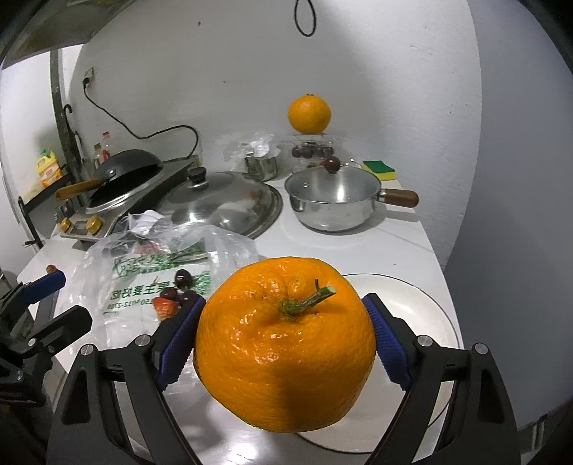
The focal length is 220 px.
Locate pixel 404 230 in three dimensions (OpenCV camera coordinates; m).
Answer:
(0.210, -0.008, 0.341)

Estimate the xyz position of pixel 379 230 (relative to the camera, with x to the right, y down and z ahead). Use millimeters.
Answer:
(163, -7, 349)

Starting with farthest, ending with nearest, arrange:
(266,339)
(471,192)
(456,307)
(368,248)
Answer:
(456,307) → (471,192) → (368,248) → (266,339)

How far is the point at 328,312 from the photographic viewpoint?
75 millimetres

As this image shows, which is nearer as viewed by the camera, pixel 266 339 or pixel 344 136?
pixel 266 339

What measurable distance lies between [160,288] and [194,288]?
0.063 m

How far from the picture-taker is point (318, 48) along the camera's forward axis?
419 mm

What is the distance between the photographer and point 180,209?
0.380m

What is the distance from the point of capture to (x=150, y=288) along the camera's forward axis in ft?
0.977

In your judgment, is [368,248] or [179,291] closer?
[179,291]

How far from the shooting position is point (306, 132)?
1.436 ft

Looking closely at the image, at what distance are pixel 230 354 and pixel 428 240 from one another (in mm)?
358

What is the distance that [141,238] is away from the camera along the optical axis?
31.5 cm

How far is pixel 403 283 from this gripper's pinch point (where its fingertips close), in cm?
15.4

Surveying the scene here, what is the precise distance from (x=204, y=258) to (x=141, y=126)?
0.696 m

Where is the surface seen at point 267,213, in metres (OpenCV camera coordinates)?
(-0.030, -0.042, 0.423)

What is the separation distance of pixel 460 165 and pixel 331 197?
494 millimetres

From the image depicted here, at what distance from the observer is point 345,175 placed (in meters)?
0.371

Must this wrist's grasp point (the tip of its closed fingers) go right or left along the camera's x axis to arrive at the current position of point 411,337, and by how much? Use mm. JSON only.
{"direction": "right", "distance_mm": 50}

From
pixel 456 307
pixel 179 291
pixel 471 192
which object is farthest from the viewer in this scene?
pixel 456 307

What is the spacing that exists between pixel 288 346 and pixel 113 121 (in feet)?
3.509

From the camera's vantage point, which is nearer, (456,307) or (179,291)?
(179,291)

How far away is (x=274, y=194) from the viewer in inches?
19.10

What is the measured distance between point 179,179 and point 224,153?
0.174 meters

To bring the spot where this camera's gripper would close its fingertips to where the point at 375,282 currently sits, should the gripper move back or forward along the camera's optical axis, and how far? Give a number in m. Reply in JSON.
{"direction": "forward", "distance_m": 0.094}

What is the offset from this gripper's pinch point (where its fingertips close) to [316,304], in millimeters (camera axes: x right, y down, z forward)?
(10, -13, -58)

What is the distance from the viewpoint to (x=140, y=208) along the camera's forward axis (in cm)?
42.8
